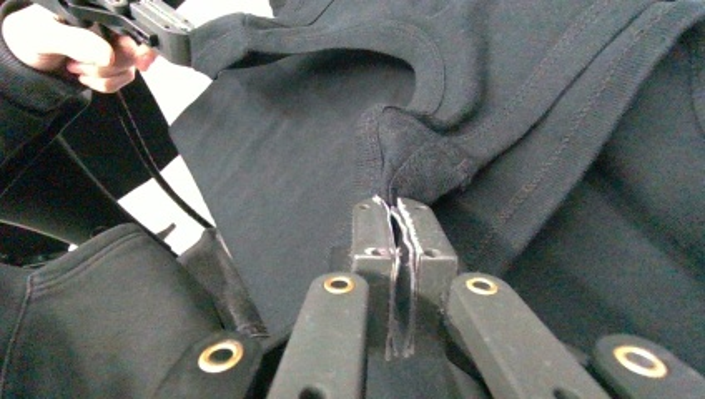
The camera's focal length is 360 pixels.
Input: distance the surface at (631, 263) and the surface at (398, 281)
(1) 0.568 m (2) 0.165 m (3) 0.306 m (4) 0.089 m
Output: (4) 0.089 m
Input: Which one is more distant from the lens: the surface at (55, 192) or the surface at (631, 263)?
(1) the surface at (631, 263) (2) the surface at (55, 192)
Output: (2) the surface at (55, 192)
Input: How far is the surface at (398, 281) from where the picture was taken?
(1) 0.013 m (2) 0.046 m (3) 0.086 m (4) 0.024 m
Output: (3) 0.086 m
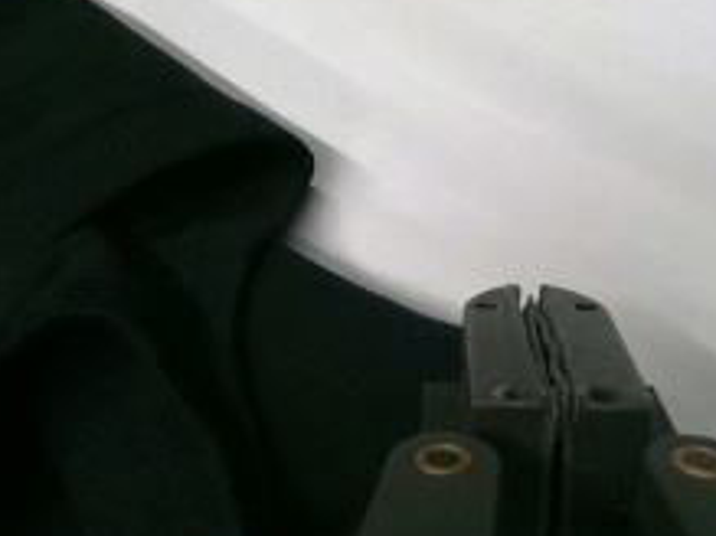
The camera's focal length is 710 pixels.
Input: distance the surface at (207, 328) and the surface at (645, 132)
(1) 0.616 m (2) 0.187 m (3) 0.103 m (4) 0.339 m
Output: (3) 0.103 m
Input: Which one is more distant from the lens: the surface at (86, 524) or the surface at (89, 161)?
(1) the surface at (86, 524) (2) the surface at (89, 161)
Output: (2) the surface at (89, 161)
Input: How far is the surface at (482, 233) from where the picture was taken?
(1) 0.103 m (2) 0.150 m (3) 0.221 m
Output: (2) 0.150 m
